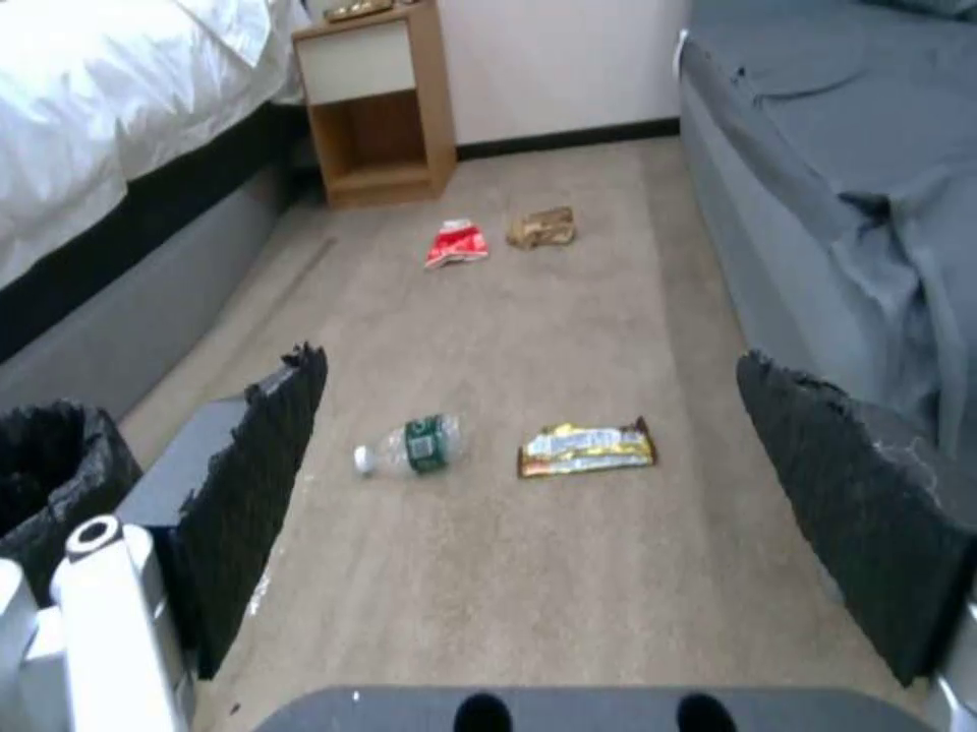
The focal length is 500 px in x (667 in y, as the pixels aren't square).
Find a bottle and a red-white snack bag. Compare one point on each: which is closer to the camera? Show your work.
Bottle: pixel (428, 443), depth ≈ 76.9 cm
Red-white snack bag: pixel (459, 242), depth ≈ 132.2 cm
Depths: 76.9 < 132.2
Answer: bottle
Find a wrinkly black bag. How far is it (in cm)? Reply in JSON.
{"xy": [52, 501], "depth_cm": 42.0}
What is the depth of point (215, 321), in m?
1.28
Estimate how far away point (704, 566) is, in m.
0.62
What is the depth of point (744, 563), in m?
0.61
